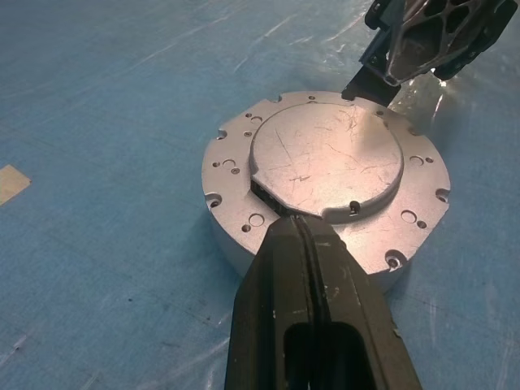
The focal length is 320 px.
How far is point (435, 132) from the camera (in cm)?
19.5
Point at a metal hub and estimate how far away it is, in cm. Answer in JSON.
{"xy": [345, 162], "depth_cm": 11.9}
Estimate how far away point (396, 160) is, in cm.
12.1
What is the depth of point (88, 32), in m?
0.299
